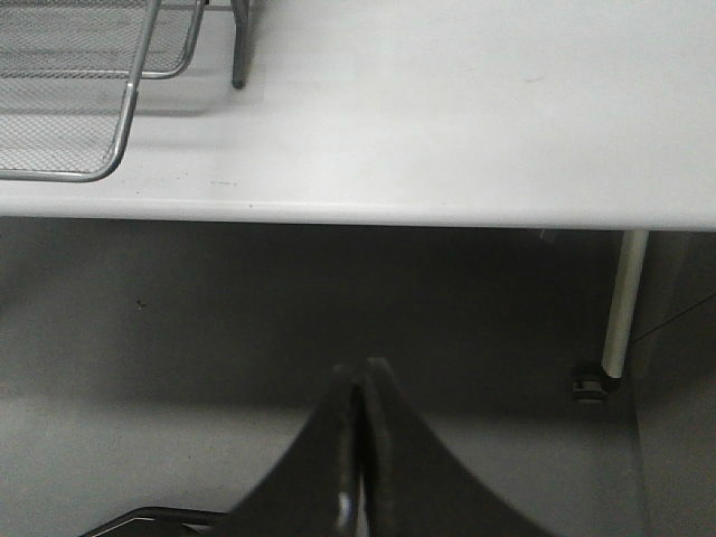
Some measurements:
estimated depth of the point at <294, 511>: 6.4 centimeters
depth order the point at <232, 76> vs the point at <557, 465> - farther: The point at <557, 465>
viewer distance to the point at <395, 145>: 43.8 centimeters
